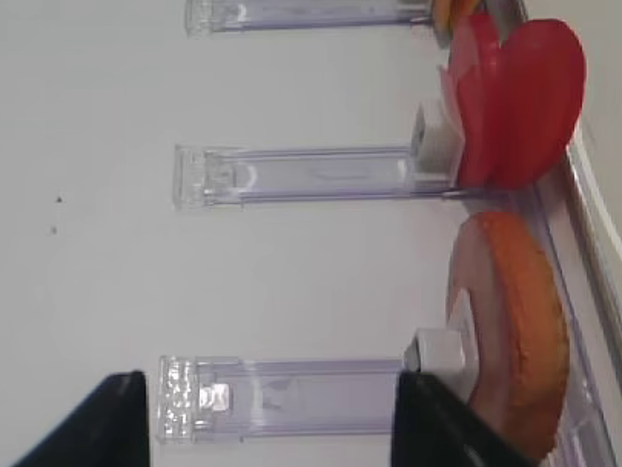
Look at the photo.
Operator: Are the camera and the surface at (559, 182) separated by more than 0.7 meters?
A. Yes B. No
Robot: B.
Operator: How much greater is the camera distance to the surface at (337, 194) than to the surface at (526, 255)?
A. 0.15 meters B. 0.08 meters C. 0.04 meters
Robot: A.
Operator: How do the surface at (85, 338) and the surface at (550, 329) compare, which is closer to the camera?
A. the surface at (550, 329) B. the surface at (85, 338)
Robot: A.
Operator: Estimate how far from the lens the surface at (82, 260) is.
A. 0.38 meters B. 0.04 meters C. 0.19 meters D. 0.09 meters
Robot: A.
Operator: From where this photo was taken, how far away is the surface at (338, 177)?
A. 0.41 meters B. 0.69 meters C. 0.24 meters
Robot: A.
